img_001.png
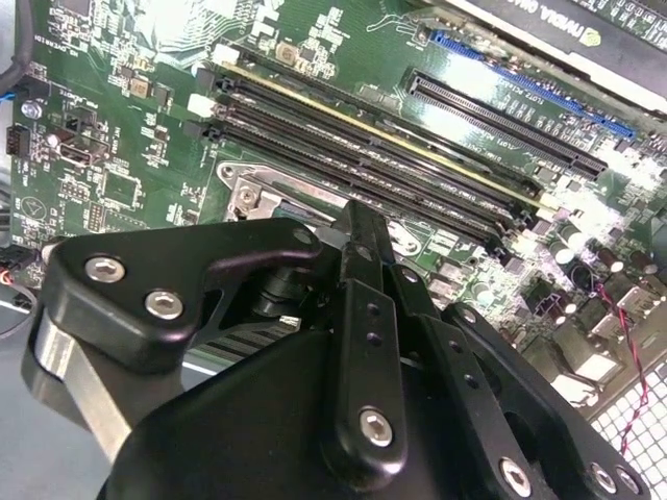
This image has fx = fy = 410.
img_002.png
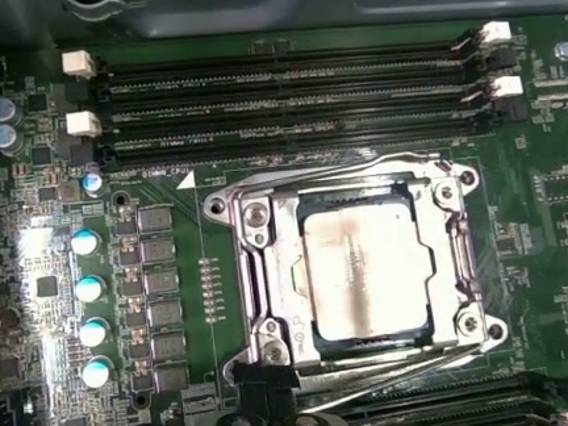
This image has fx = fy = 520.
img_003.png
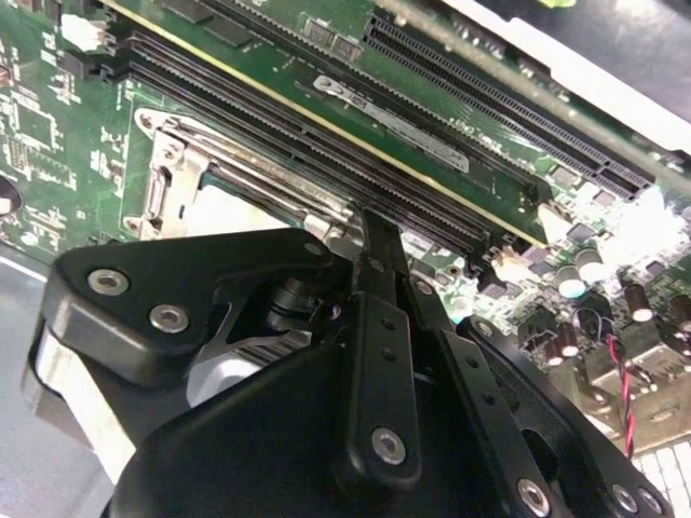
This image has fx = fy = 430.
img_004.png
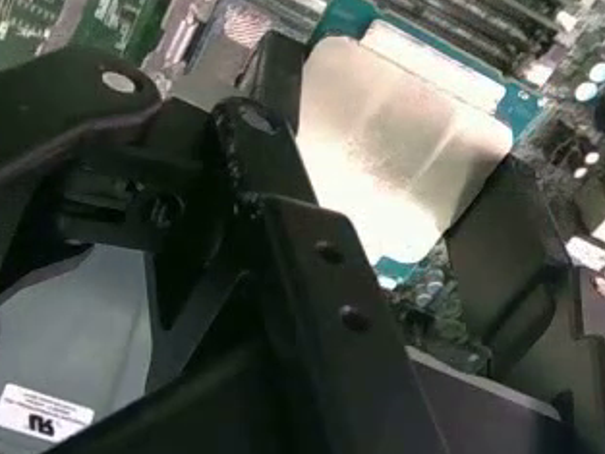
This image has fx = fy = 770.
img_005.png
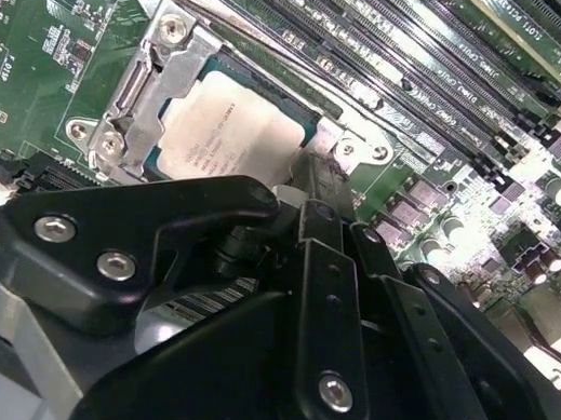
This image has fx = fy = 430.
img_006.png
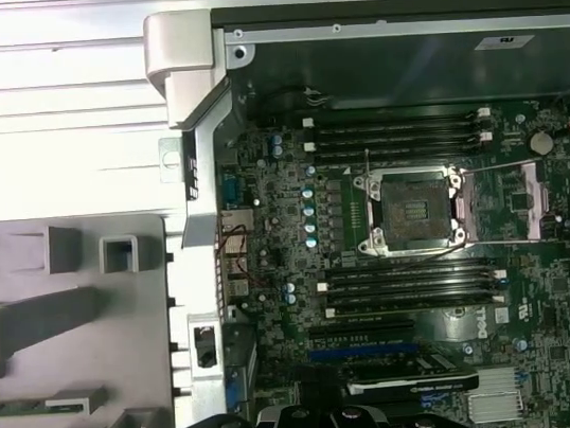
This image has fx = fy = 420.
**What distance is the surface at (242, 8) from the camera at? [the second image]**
approx. 18.3 centimetres

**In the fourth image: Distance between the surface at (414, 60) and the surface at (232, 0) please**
approx. 15.6 centimetres

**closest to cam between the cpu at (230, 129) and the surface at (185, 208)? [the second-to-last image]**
the surface at (185, 208)

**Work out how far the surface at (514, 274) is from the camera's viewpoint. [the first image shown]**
approx. 21.1 centimetres

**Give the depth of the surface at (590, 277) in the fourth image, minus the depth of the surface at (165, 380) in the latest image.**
-24.3 centimetres

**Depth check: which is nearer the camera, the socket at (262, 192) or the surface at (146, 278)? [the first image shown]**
the surface at (146, 278)

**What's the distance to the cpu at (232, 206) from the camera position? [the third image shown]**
approx. 16.3 centimetres

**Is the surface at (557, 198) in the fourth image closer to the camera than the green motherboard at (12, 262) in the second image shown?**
no

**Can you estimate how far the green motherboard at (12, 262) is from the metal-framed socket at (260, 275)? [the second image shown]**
approx. 8.4 centimetres

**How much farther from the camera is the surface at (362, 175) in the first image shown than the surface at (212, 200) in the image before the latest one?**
8.9 centimetres

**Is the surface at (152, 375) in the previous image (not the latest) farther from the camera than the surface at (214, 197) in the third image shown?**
no

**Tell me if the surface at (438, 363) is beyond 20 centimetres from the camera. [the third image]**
no

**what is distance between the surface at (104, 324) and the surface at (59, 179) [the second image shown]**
approx. 5.2 centimetres

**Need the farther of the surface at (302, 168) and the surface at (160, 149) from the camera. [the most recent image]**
the surface at (302, 168)

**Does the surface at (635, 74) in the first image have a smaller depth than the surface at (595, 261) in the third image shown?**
yes

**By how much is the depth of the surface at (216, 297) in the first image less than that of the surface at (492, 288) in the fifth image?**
9.8 centimetres

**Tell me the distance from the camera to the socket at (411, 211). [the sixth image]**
approx. 35.7 centimetres

